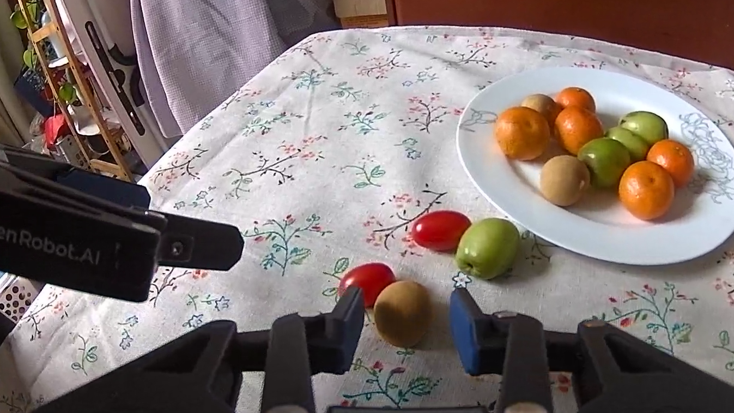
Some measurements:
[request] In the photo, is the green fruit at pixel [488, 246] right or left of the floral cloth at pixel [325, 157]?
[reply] Right.
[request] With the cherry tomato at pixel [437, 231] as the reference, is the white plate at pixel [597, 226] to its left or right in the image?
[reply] Right.
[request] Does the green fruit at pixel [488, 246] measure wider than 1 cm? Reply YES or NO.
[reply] YES.
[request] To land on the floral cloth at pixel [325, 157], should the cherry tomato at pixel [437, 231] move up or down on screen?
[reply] Up.
